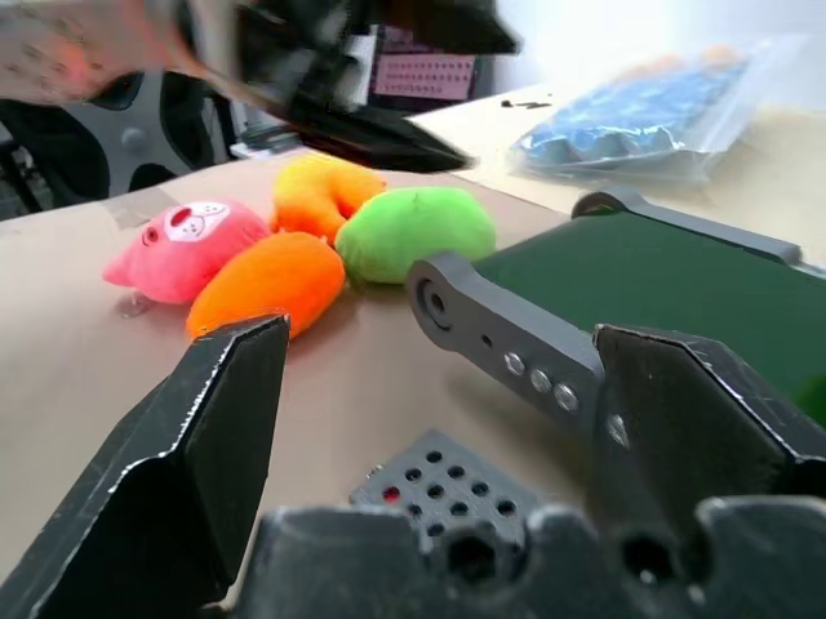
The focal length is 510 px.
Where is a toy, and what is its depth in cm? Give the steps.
Position in the image: (187, 244)
Edges: (137, 289), (237, 204)
Span in the image = sqrt((237 - 137)**2 + (289 - 204)**2) = 131 px
Real span ~ 8.6 cm
Distance from the camera = focal length * real span / span in the image = 510 * 8.6 / 131 = 33.5 cm
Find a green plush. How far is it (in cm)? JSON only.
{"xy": [403, 226], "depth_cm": 32.0}
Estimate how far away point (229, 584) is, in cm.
6.8
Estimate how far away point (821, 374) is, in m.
0.141
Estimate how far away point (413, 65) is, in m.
1.018
